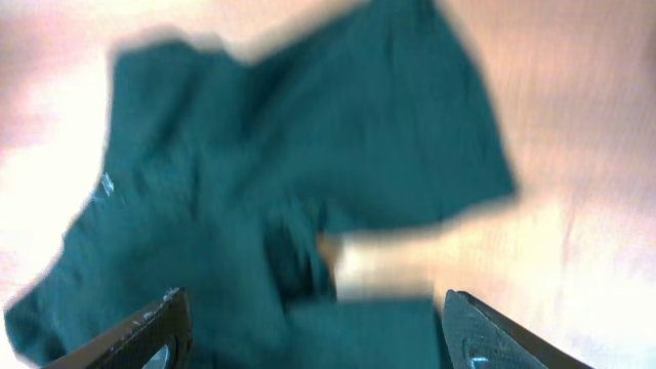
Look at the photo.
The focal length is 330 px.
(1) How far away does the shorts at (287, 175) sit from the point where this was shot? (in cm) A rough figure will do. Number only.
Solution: 36
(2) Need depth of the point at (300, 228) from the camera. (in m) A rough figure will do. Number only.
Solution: 0.34
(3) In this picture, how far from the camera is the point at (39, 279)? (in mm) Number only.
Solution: 453
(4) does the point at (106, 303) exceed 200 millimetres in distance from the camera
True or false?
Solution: true
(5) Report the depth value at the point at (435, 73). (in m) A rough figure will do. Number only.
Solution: 0.33
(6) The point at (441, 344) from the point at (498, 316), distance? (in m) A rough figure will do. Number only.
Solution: 0.24
